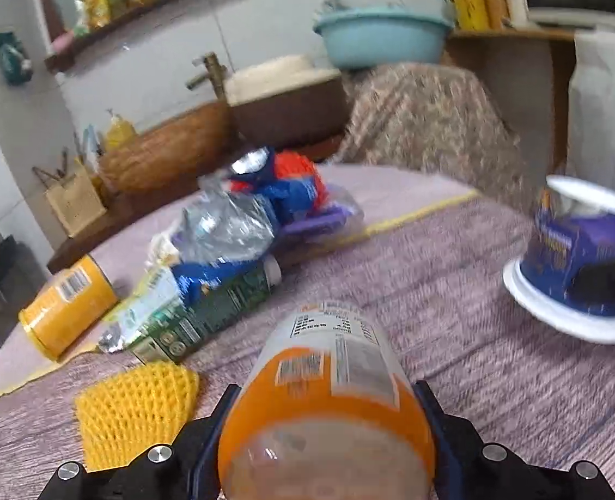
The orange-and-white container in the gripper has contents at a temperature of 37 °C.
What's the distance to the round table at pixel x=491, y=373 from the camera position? That's 15.9 cm.
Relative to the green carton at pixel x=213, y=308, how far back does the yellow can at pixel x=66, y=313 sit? The yellow can at pixel x=66, y=313 is farther by 4.4 cm.
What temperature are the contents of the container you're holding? 37 °C
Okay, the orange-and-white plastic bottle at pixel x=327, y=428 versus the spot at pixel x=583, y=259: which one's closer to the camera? The orange-and-white plastic bottle, by the look of it.
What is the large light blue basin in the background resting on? The basin is resting on something covered with a patterned cloth.
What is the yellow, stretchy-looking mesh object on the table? It is a yellow foam net sleeve, like those used to protect fruit.
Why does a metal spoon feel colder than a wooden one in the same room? Metal conducts heat away from your hand faster than wood does.
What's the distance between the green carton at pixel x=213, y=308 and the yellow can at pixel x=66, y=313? Best guess: 18.9 cm.
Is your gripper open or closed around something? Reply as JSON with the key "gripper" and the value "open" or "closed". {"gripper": "closed"}
